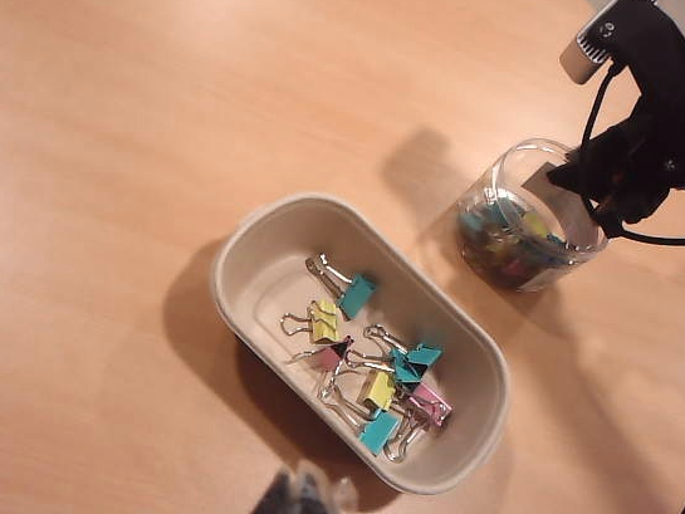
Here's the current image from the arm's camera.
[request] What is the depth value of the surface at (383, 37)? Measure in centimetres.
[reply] The camera is 52.6 centimetres from the surface at (383, 37).
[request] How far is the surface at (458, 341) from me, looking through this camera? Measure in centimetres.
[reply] Looks like 36.2 centimetres.
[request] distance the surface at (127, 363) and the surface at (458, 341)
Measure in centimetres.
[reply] Estimated: 20.0 centimetres.
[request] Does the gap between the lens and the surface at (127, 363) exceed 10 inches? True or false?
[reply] True.
